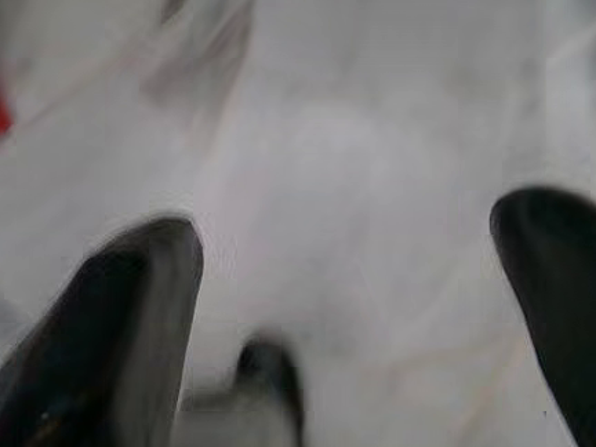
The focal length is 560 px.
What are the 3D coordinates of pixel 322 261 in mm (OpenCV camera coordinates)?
(27, 44, 629)

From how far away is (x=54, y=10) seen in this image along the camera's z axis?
73.8 centimetres

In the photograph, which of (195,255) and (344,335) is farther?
(344,335)

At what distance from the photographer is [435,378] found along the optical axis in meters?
0.62

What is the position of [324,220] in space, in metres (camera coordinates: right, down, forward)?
(0.031, -0.003, 0.631)

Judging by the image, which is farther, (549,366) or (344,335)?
(344,335)

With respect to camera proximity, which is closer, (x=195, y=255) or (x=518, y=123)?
(x=195, y=255)

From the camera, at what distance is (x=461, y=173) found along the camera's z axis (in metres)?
0.63

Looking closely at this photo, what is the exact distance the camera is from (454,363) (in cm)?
61.8

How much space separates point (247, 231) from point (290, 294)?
0.09 metres

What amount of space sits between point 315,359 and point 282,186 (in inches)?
7.88

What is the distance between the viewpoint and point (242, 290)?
63.2 centimetres

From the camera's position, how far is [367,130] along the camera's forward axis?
2.082 feet

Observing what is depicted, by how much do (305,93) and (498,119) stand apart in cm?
22.5

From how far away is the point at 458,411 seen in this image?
61.7 centimetres

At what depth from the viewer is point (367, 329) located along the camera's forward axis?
0.62 metres

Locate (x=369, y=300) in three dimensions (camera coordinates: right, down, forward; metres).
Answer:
(0.080, 0.087, 0.625)

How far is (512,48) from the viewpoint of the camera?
2.094 feet

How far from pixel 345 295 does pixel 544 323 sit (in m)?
0.54

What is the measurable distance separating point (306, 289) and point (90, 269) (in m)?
0.56
